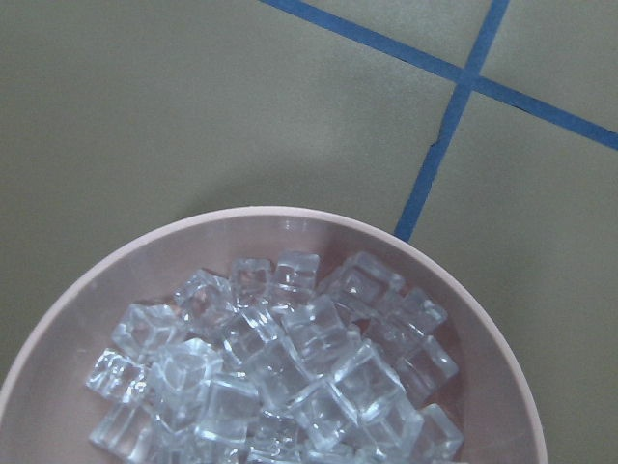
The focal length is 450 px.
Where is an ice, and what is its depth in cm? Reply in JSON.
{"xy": [147, 328], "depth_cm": 20.4}
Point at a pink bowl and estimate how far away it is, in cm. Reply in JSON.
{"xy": [50, 413], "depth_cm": 18.3}
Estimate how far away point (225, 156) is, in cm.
26.6
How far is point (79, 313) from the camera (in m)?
0.173
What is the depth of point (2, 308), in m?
0.257
